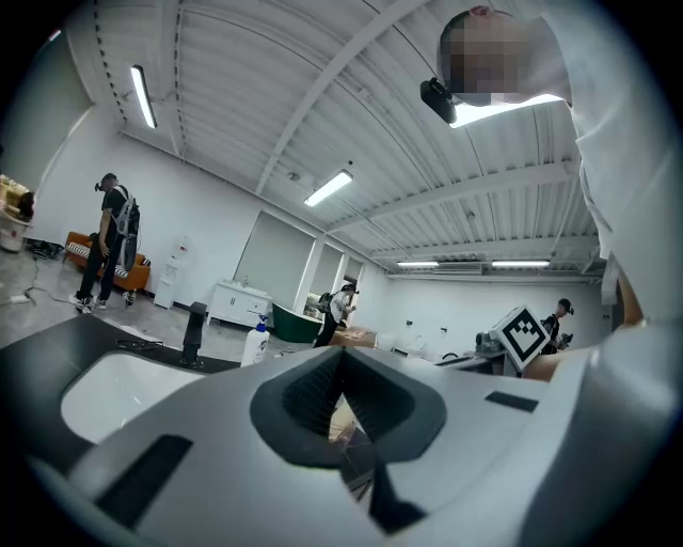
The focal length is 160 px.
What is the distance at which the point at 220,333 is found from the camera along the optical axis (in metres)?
2.141

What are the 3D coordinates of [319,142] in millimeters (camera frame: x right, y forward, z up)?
(-287, 1781, 1681)

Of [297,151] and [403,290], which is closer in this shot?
[297,151]

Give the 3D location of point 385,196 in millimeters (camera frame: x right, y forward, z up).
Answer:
(736, 2496, 1244)

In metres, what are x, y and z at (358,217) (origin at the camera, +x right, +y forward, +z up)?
(0.346, 3.282, 1.120)

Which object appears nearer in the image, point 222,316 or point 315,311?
point 222,316

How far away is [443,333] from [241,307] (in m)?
5.070

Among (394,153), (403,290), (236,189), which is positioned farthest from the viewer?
(403,290)

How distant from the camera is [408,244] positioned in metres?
3.913

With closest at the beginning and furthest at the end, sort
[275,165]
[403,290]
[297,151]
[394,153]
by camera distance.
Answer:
1. [394,153]
2. [297,151]
3. [275,165]
4. [403,290]

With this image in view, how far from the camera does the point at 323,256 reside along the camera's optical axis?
14.239 feet

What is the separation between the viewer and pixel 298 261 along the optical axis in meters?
3.949

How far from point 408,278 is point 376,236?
79.68 inches

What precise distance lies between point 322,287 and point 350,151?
10.684 ft

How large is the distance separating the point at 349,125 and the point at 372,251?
3770mm

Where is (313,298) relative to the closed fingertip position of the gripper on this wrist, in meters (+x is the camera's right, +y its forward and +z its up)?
(-0.730, 3.926, -0.660)

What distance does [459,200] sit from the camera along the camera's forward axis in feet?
6.571

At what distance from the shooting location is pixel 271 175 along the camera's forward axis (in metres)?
2.642

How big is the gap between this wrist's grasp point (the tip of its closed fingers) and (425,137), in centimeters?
213.5

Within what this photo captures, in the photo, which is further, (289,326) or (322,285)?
(322,285)

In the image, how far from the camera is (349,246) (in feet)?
15.176

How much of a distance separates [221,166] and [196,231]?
4.566 ft

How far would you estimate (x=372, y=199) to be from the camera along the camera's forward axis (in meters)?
2.680

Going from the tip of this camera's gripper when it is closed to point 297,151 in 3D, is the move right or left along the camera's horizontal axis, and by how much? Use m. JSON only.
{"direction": "left", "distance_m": 0.651}

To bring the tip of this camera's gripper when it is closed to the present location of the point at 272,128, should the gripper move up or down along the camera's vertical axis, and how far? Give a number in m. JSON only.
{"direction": "up", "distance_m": 1.935}

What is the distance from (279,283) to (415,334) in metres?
4.257

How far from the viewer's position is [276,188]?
3.014m
